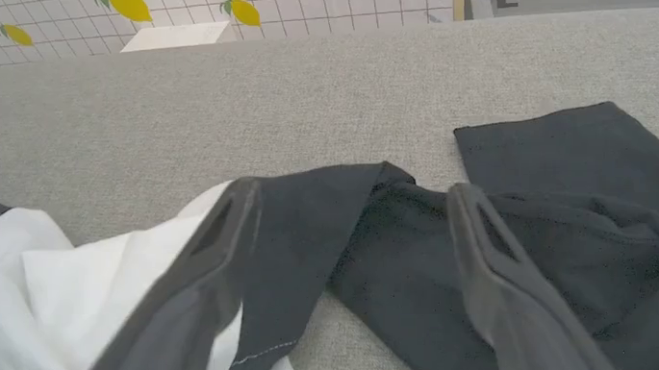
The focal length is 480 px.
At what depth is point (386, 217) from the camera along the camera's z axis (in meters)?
0.236

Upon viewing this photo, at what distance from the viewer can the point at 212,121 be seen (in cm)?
33.8

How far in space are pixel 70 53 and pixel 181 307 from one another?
119.3 cm

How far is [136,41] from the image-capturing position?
95.4 cm

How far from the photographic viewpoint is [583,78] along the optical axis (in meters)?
0.302

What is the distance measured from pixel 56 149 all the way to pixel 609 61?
400 millimetres

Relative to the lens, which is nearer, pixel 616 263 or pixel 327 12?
pixel 616 263

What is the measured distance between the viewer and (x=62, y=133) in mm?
366

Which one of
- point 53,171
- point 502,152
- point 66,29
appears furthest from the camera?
point 66,29

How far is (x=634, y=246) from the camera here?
0.606 ft

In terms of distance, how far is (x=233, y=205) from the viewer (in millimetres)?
101

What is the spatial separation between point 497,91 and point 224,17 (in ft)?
2.459

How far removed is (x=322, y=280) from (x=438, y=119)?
13.6 cm

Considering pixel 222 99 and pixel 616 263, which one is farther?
pixel 222 99

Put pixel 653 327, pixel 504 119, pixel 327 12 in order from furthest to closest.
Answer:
pixel 327 12 > pixel 504 119 > pixel 653 327

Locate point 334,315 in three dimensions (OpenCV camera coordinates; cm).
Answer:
(0.2, 5.9, 22.1)

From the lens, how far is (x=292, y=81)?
358mm

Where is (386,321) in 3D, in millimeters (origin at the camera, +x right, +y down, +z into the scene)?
(24, 59, 210)

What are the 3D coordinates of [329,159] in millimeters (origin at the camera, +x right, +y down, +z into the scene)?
(0, -16, 287)

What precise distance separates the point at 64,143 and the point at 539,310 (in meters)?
0.367

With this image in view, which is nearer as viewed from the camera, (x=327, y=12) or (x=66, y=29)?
(x=327, y=12)

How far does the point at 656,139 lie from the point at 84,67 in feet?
1.513

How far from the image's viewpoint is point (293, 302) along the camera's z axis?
0.210 metres
